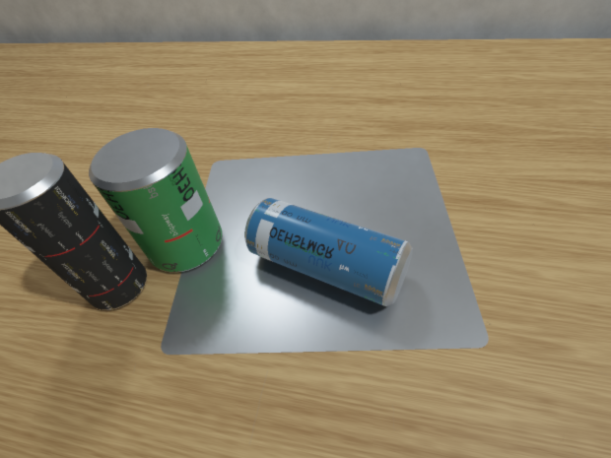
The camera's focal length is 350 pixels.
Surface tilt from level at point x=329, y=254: 41°
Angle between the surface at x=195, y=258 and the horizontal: 90°
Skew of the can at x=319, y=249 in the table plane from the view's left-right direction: 28°
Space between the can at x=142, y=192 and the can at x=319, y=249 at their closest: 3.5cm
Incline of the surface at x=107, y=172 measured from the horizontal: 0°
